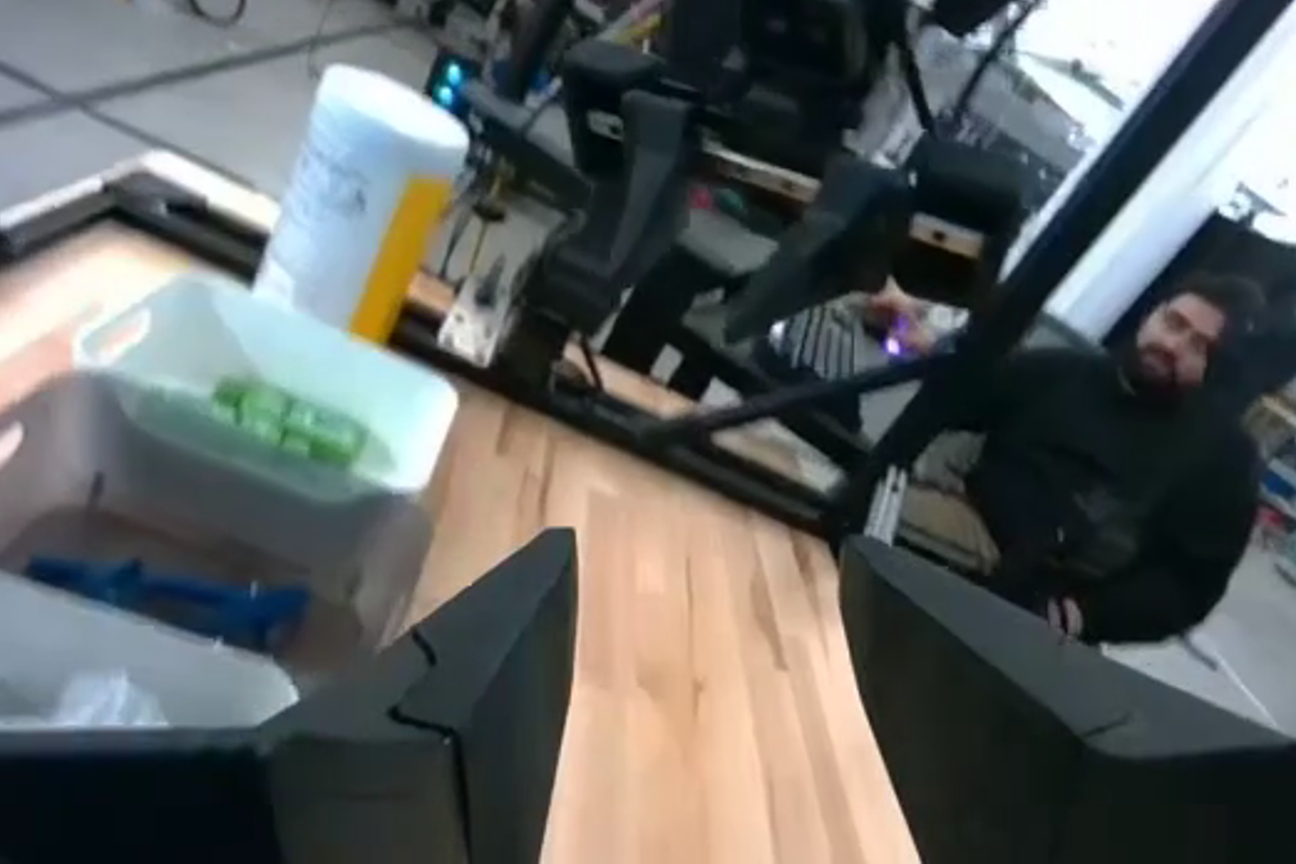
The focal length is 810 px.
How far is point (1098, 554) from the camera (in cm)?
97.5
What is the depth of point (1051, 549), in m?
0.889
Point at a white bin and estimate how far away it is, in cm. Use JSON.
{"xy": [197, 333], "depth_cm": 52.6}
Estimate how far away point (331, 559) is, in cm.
45.7
